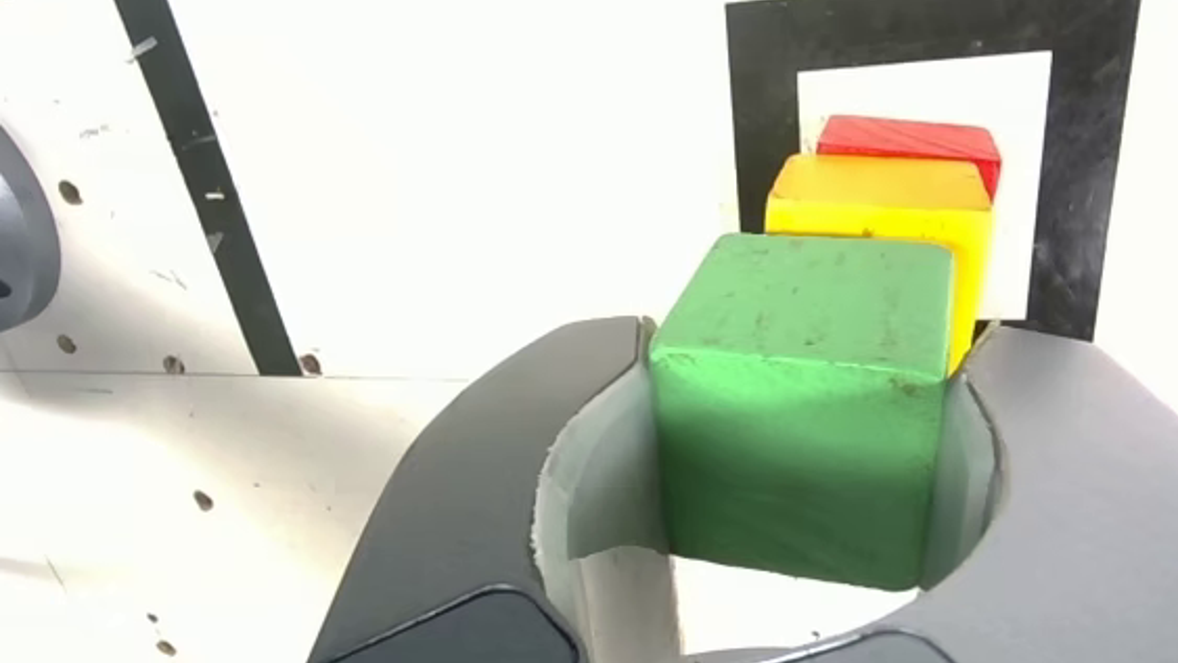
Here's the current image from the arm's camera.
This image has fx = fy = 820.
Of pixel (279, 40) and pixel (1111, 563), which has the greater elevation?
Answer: pixel (1111, 563)
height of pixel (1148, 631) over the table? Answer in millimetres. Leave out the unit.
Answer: 177
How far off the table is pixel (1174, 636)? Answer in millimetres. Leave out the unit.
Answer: 177
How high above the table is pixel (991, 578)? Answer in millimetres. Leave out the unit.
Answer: 174
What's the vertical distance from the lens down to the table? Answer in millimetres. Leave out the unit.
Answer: 229
